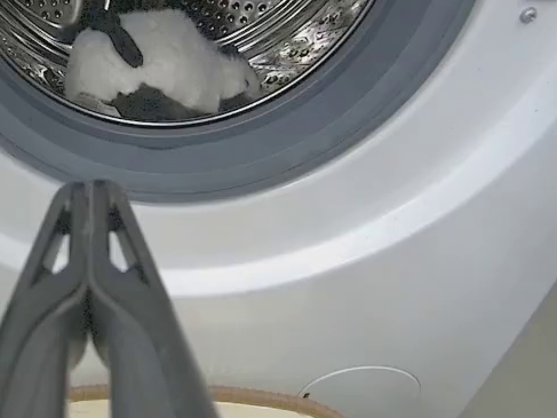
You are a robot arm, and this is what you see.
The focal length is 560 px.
**Question:** From where this photo was taken, how far away is the panda @ x=160, y=70?
(A) 91.2 cm
(B) 167.7 cm
(C) 49.6 cm
(D) 308.3 cm
**Answer:** (C) 49.6 cm

**Question:** From where this photo was taken, how far away is the point at x=348, y=113?
(A) 25.0 cm
(B) 41.3 cm
**Answer:** (B) 41.3 cm

**Question:** From where this photo was taken, how far away is the point at x=312, y=125?
(A) 91.8 cm
(B) 42.3 cm
**Answer:** (B) 42.3 cm

**Question:** From where this photo was taken, how far away is the point at x=369, y=292?
(A) 35.1 cm
(B) 49.6 cm
**Answer:** (B) 49.6 cm

**Question:** From where this photo was taken, how far away is the point at x=524, y=88?
(A) 78.9 cm
(B) 42.4 cm
(C) 22.8 cm
(D) 146.7 cm
**Answer:** (B) 42.4 cm

**Question:** From where this photo was taken, how far away is the point at x=410, y=340?
(A) 103.7 cm
(B) 54.6 cm
**Answer:** (B) 54.6 cm

**Question:** Work out how far the point at x=369, y=361 is from the camera's viewpoint.
(A) 35.4 cm
(B) 55.8 cm
**Answer:** (B) 55.8 cm

**Question:** The point at x=34, y=190 — depth?
(A) 117.3 cm
(B) 40.1 cm
(C) 68.6 cm
**Answer:** (B) 40.1 cm

